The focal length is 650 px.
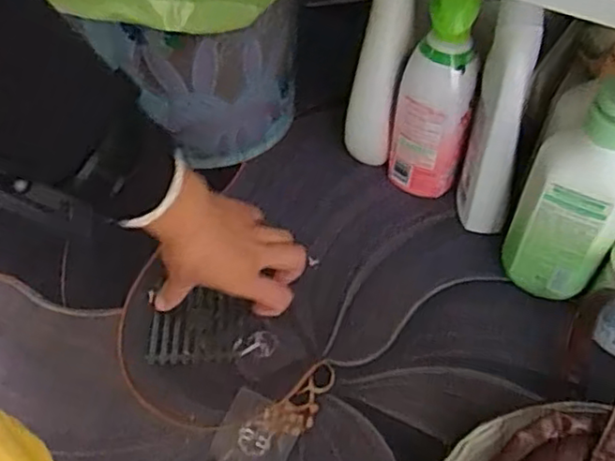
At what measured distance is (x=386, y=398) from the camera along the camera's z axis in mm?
520

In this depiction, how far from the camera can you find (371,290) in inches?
23.01

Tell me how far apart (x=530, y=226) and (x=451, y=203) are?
0.13 metres

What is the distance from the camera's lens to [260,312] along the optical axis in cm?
56.0

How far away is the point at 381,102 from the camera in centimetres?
61.4

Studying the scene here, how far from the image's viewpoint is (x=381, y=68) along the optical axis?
1.942 feet

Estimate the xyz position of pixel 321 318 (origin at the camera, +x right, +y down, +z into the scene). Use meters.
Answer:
(0.012, 0.077, 0.565)

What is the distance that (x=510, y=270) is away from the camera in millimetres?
558

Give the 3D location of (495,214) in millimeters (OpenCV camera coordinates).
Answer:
(177, -15, 609)

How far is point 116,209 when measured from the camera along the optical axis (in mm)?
407

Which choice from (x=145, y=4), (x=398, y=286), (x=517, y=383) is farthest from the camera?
(x=398, y=286)

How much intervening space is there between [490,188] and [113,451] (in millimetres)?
390

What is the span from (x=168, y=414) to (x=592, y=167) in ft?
1.21

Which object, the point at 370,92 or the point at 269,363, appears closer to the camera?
the point at 269,363

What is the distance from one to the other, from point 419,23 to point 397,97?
68 millimetres

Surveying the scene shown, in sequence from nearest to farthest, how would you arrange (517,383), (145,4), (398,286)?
(145,4) → (517,383) → (398,286)

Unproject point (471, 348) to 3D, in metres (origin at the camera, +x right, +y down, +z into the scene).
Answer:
(0.139, 0.100, 0.547)

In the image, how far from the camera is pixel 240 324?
1.802ft

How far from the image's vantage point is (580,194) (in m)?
0.47

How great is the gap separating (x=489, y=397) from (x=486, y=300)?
96 mm

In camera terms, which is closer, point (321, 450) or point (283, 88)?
point (321, 450)

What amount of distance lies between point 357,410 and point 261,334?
0.332 feet

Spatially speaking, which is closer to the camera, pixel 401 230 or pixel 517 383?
pixel 517 383
